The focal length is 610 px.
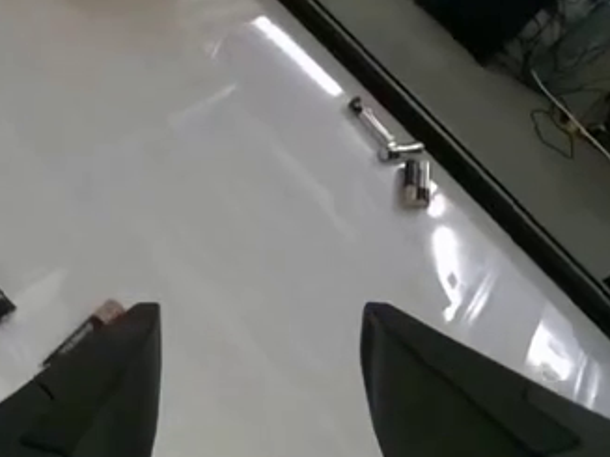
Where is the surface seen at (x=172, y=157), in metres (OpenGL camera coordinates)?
(-0.078, 0.041, -0.347)

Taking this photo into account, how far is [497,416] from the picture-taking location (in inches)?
2.81

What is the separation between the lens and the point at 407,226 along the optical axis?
43.1cm

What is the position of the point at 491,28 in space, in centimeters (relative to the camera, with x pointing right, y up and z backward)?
(81.7, 89.2, -284.4)

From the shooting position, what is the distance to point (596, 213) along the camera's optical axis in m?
2.68

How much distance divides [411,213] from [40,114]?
257 millimetres

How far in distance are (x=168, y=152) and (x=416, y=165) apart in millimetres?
197

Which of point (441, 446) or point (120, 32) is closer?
point (441, 446)

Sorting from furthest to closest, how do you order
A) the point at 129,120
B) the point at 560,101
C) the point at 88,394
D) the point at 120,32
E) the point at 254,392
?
1. the point at 560,101
2. the point at 120,32
3. the point at 129,120
4. the point at 254,392
5. the point at 88,394

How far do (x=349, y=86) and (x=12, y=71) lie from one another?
263 mm

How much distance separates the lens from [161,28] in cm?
40.7

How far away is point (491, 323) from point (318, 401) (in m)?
0.16

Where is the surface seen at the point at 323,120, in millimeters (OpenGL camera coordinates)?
(12, 79, -447)

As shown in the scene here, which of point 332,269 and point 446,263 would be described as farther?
point 446,263

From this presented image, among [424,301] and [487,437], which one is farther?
[424,301]

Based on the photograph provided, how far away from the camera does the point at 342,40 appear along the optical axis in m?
0.50

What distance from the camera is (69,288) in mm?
268

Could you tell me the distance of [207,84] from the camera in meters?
0.40

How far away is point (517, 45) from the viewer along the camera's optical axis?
3.12 metres

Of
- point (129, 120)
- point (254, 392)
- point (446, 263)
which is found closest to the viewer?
point (254, 392)

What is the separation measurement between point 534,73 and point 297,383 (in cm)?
313.7

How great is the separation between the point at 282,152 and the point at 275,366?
0.504 feet

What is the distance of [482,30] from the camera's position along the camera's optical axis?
9.400ft
